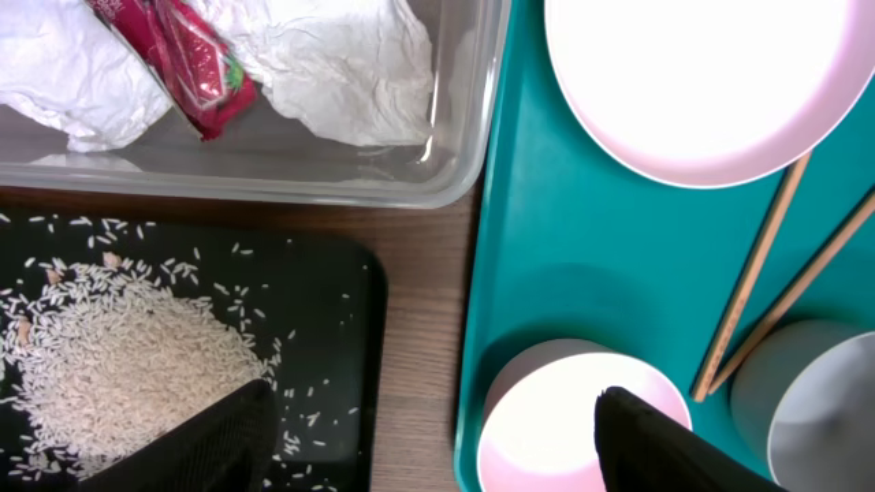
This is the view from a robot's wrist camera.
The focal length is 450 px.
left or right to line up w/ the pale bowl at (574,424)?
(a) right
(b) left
a
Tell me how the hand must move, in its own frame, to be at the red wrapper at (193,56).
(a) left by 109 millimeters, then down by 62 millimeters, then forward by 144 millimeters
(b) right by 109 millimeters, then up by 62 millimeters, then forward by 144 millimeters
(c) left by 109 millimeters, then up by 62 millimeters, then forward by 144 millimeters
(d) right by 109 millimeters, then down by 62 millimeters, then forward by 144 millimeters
c
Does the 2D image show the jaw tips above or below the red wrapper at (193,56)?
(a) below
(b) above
a
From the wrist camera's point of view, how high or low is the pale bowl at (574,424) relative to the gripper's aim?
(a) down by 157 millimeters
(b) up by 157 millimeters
a
